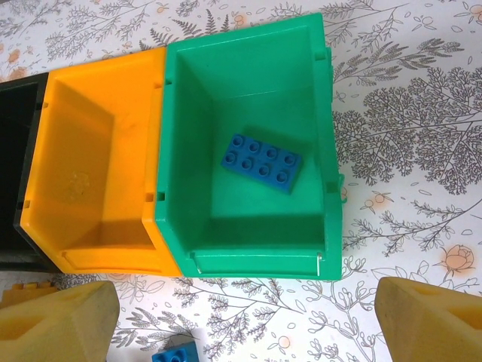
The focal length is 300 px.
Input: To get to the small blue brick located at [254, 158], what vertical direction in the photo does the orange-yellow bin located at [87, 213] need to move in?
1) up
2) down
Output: 1
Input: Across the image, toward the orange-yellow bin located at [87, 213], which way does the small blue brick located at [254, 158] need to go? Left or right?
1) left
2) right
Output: 1
